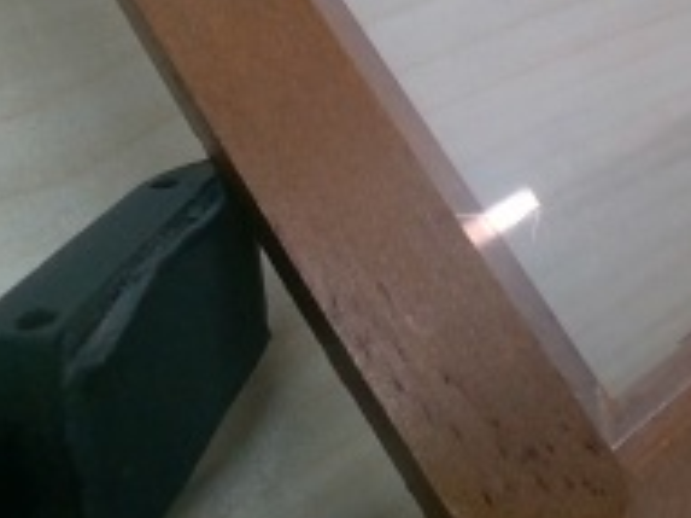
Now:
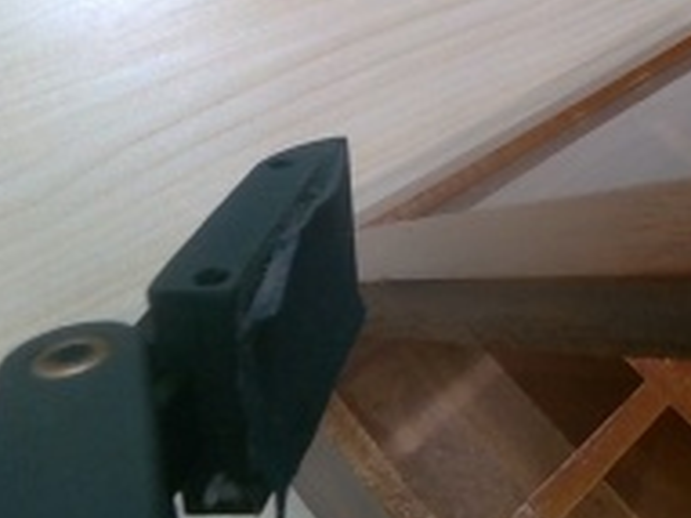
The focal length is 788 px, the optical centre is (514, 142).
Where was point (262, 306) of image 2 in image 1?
on the gripper
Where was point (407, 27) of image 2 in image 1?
out of view
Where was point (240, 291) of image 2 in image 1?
on the gripper
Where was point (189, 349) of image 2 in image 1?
on the gripper
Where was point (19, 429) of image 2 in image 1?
on the gripper
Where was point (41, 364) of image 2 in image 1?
on the gripper
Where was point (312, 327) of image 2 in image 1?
on the gripper
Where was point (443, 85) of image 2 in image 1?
out of view
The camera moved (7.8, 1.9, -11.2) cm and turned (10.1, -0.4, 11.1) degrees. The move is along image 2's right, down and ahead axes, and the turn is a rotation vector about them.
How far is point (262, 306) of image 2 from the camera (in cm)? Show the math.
Match in image 1: it moves with the camera, so can't triangulate
Estimated depth ≈ 7.3 cm
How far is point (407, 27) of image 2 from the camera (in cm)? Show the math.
Match in image 1: out of view, so can't triangulate
Estimated depth ≈ 31.6 cm
